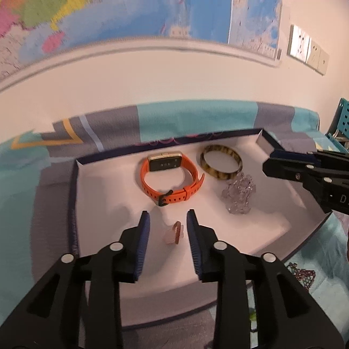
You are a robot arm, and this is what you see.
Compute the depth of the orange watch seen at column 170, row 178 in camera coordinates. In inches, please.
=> 8
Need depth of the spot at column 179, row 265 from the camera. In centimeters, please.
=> 13
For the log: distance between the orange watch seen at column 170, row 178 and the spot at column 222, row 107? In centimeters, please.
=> 18
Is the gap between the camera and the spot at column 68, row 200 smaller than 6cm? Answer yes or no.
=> no
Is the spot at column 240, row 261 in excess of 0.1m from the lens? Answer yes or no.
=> no
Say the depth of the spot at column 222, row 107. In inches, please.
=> 11
